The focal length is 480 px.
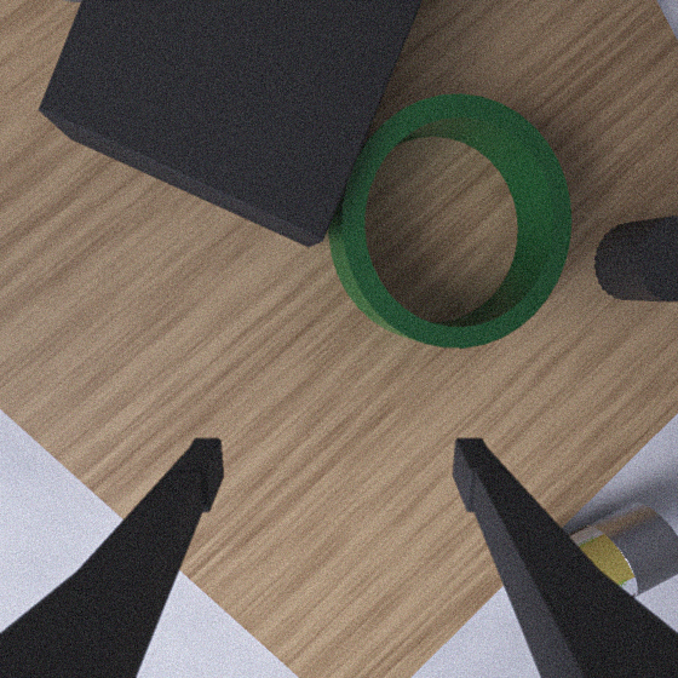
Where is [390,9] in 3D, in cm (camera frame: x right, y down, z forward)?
(1.7, -10.7, 15.8)

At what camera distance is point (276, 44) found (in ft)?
0.496

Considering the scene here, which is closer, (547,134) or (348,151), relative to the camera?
(348,151)

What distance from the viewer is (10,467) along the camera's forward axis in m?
0.179

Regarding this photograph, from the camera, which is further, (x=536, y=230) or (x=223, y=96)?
(x=536, y=230)

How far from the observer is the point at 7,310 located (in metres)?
0.171

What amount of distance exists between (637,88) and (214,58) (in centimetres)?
18.6

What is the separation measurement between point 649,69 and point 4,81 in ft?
0.850

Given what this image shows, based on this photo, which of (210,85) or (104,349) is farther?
(104,349)

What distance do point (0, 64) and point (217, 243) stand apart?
9.0 cm

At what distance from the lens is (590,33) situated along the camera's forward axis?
208 mm

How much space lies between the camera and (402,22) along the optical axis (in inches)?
6.26

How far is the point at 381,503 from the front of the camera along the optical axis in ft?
0.693

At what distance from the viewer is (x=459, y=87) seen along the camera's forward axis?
198 millimetres

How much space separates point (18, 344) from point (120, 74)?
9.9cm

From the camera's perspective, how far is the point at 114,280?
177mm

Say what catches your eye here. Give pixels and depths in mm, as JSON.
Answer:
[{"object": "cap", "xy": [639, 260], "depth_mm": 197}, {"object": "battery", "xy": [631, 547], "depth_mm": 209}, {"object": "box", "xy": [233, 97], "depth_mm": 150}]

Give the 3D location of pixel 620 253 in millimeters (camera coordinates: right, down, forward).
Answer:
(120, -36, 207)
